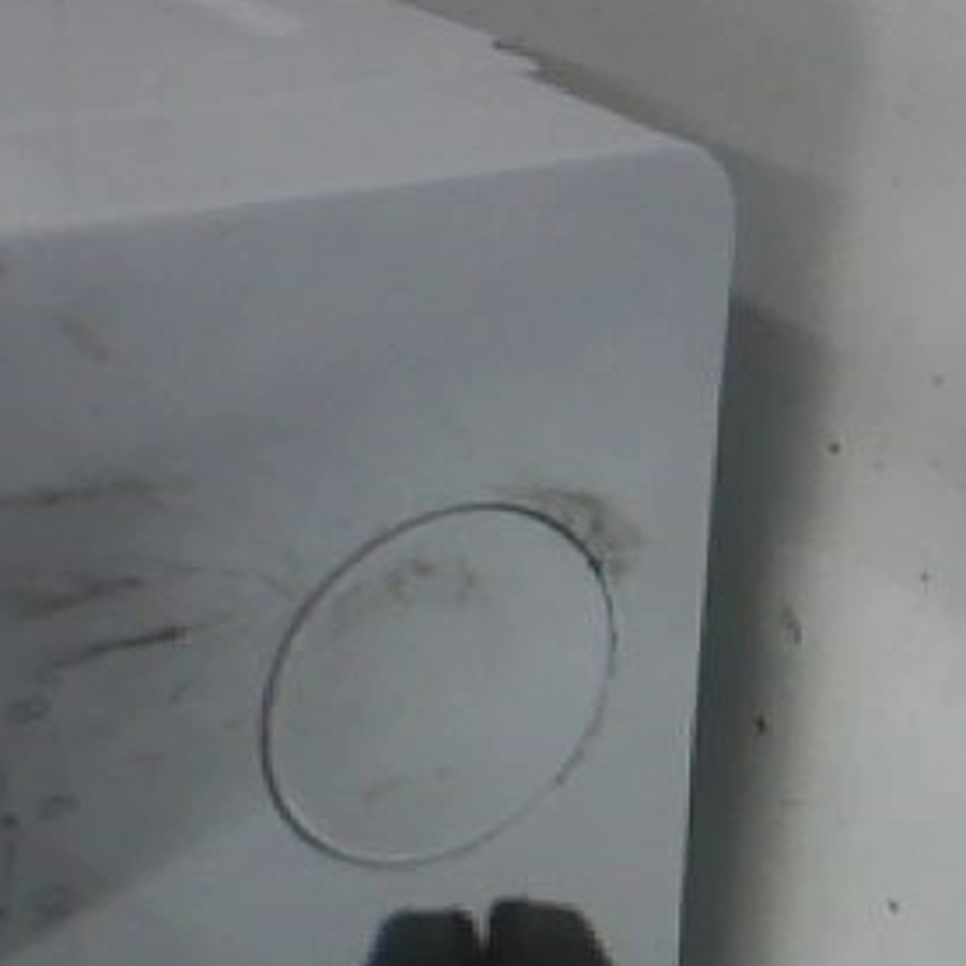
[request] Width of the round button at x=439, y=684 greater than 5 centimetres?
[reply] no
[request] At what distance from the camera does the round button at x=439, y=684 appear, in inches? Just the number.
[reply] 6.0
